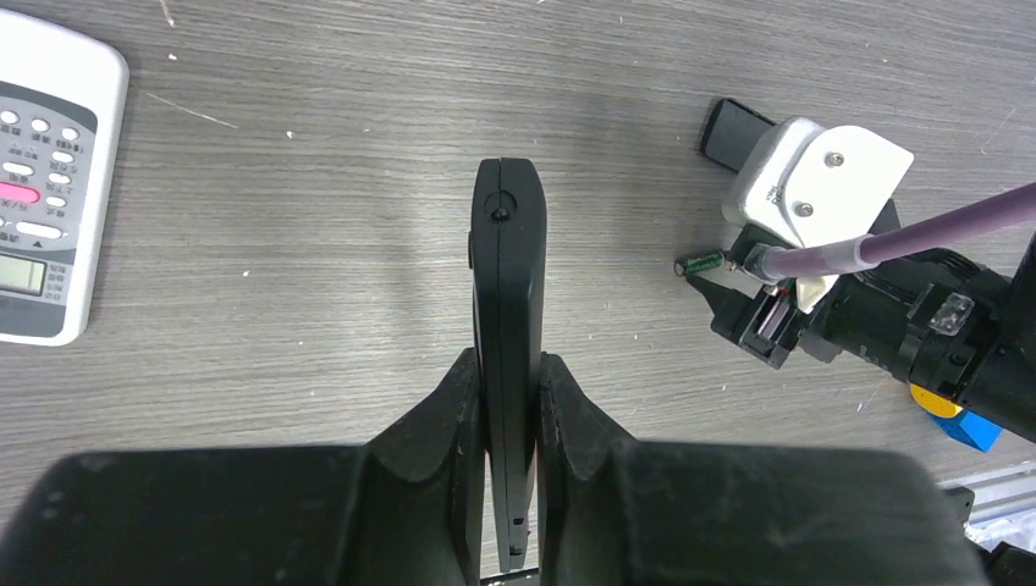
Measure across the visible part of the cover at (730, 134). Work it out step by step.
True span: about 4.2 cm
Endpoints: (714, 163), (747, 107)
Span in the image = sqrt((747 - 714)^2 + (163 - 107)^2) = 65 px
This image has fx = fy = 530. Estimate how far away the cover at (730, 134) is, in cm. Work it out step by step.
Distance from the camera = focal length * true span / span in the image = 530 * 4.2 / 65 = 34.2 cm
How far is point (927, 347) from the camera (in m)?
0.217
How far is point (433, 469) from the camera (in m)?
0.066
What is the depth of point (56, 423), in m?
0.253
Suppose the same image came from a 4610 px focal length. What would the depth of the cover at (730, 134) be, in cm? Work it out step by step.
Distance from the camera = focal length * true span / span in the image = 4610 * 4.2 / 65 = 297.9 cm
